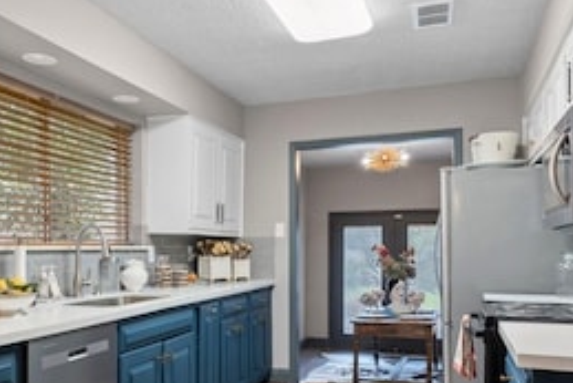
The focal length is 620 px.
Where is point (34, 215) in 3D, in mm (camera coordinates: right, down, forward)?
(-1389, 132, 3203)

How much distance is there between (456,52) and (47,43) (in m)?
2.66

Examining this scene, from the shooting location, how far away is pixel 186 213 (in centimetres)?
432

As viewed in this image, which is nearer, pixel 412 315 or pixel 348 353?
pixel 412 315

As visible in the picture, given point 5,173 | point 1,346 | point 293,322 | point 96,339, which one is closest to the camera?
point 1,346

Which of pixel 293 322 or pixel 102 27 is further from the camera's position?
pixel 293 322

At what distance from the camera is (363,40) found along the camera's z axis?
4028 millimetres

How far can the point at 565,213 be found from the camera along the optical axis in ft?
8.31

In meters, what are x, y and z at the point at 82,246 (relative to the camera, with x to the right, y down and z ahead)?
(-1.23, 0.33, 3.55)

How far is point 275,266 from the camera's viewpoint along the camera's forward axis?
17.4ft

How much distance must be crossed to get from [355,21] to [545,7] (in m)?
0.99

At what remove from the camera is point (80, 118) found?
12.3 feet

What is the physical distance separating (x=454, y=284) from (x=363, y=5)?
5.86 ft

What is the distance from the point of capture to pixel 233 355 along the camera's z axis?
4172 millimetres

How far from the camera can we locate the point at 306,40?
378 cm

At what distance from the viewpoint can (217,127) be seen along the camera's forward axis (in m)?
4.87

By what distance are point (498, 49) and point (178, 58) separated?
2.07m

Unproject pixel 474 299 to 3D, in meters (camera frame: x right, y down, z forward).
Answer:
(1.12, 0.68, 3.97)

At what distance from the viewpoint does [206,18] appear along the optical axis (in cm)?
354

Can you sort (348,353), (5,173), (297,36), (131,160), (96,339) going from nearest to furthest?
(96,339), (5,173), (297,36), (131,160), (348,353)

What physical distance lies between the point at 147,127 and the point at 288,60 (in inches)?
43.1

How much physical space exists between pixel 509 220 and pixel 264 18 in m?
1.90

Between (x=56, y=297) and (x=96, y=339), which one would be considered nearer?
(x=96, y=339)
